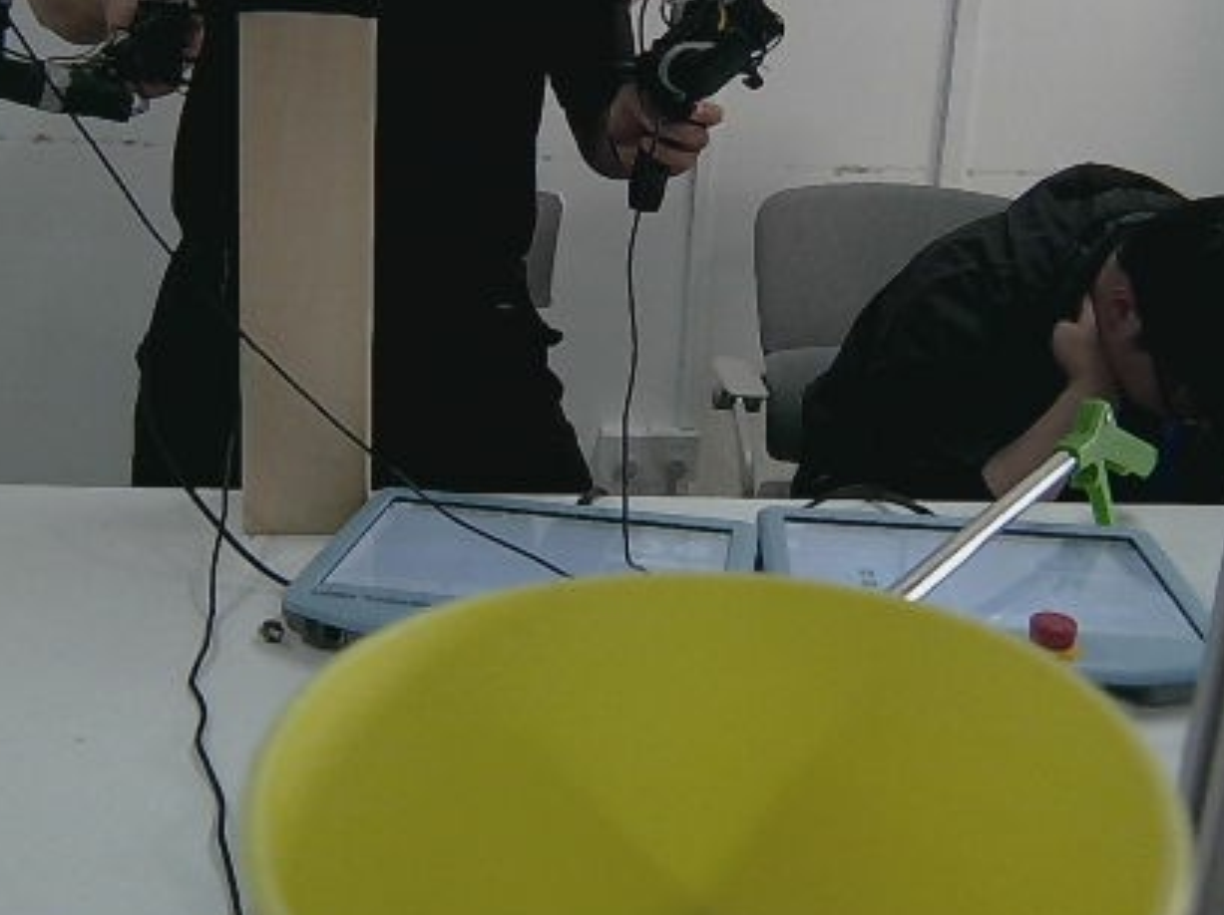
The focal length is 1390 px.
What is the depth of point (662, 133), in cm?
106.8
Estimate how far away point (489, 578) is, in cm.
93.8
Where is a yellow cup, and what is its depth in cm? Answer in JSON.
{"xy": [597, 790], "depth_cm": 16.0}
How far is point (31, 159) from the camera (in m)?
2.244
